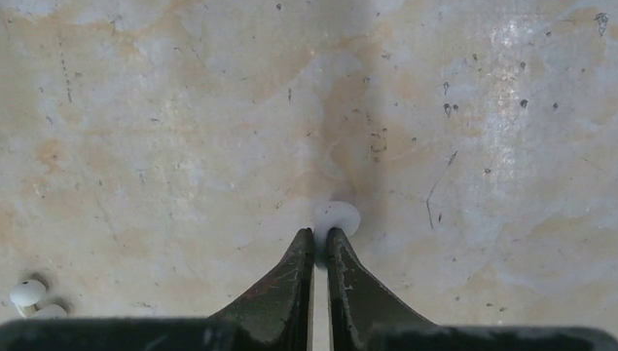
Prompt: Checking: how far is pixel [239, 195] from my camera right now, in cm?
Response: 16.7 centimetres

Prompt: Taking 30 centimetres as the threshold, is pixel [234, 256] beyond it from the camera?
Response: No

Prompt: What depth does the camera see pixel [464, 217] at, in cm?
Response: 15.3 centimetres

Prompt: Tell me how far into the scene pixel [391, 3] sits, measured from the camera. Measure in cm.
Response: 13.4 centimetres

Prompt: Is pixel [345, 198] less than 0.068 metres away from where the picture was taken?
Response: No

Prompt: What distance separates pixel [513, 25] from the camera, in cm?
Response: 12.9 centimetres

